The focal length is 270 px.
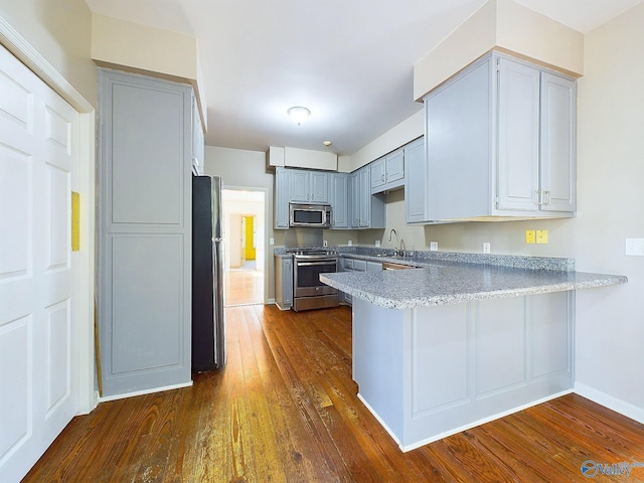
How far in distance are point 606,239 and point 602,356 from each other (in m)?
0.81

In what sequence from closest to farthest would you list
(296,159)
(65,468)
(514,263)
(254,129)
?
(65,468) < (514,263) < (254,129) < (296,159)

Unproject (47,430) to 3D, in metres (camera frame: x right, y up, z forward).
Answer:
(-1.51, -1.04, 1.48)

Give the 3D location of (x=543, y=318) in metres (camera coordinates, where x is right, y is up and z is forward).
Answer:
(1.56, -0.54, 1.89)

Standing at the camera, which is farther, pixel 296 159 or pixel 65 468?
pixel 296 159

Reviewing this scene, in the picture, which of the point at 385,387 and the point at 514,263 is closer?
the point at 385,387

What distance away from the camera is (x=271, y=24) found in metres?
1.94

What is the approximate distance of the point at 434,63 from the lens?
2186mm

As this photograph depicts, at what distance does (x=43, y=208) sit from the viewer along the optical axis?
4.81ft

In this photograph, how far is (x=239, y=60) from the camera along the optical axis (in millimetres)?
2328

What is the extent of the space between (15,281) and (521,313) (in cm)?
283

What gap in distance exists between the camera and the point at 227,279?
7.36 meters

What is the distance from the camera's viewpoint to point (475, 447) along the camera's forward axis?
147 cm

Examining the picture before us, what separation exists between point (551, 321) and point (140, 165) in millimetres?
3208

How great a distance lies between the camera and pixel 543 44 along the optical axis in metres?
1.84

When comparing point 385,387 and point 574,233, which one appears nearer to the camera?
point 385,387

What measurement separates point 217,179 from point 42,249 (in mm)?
1266

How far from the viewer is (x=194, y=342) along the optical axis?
7.48 ft

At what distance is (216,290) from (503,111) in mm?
2559

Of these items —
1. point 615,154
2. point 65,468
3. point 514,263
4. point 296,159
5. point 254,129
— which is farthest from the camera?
point 296,159

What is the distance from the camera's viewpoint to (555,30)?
1.88 meters

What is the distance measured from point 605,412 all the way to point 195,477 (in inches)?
99.3

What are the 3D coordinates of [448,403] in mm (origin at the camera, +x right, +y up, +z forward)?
(732, -936, 1560)
